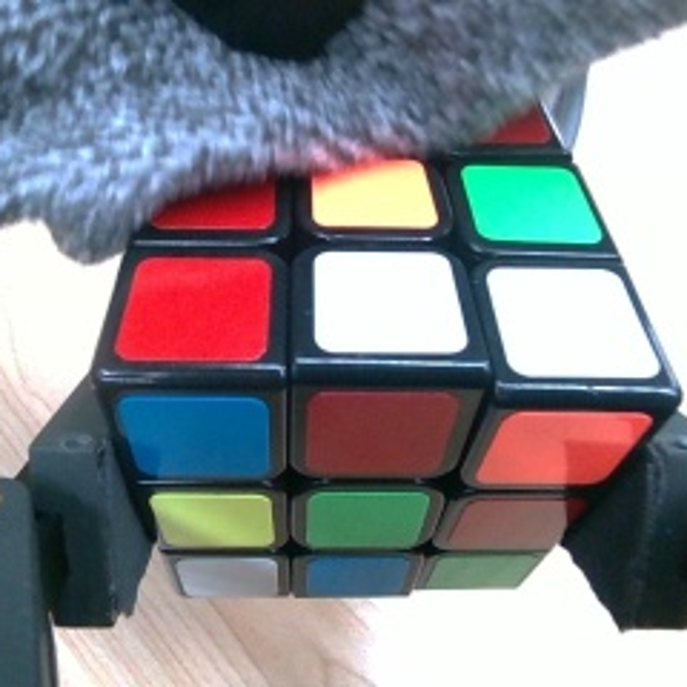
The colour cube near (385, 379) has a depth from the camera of 62 mm.
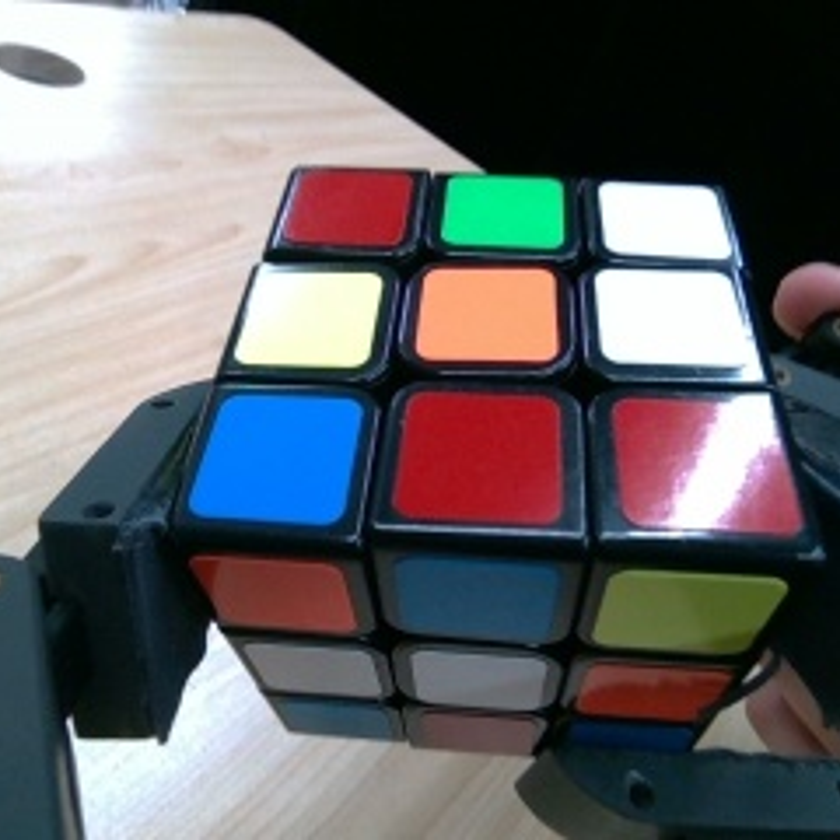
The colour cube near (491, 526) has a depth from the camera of 65 mm.
